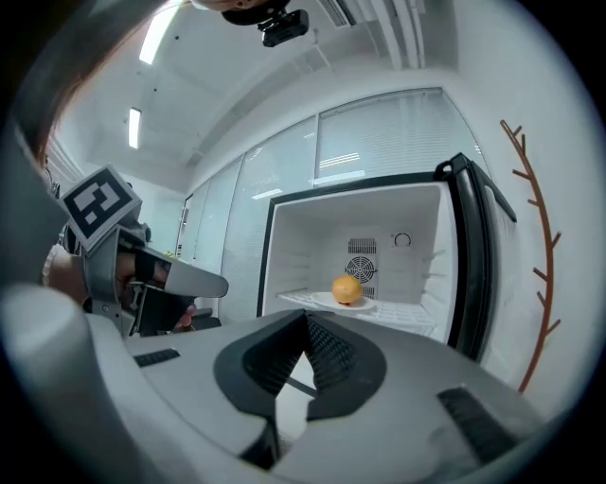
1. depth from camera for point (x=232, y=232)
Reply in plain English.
The distance between the lens and point (x=232, y=232) is 1420 millimetres.
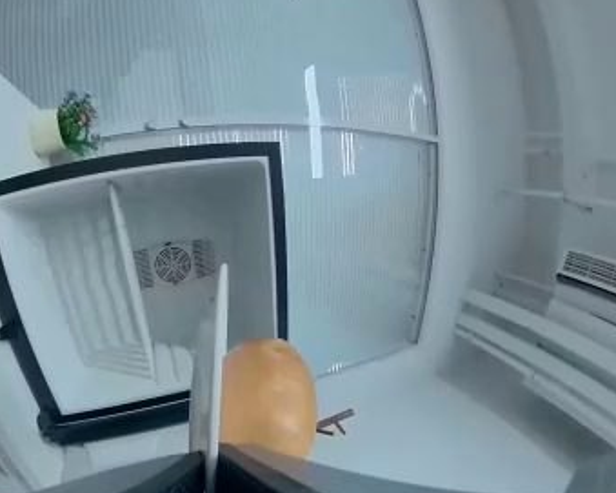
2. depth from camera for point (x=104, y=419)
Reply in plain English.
The distance between the lens and point (x=104, y=419) is 297 millimetres.
